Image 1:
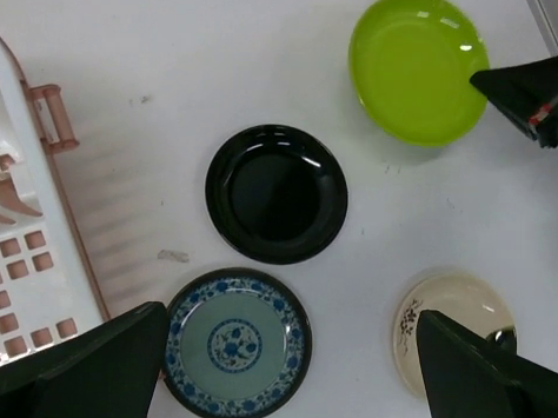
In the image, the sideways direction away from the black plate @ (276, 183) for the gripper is right.
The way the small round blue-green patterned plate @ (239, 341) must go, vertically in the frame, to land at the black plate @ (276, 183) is up.
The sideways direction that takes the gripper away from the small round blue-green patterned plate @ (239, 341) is right.
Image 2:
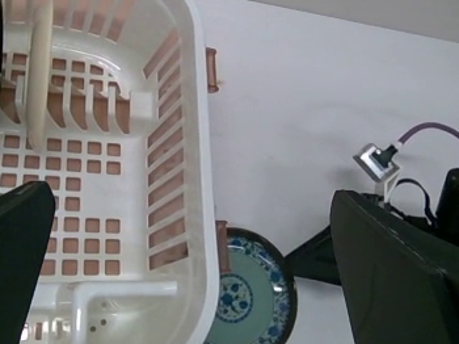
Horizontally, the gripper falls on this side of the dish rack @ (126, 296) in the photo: right
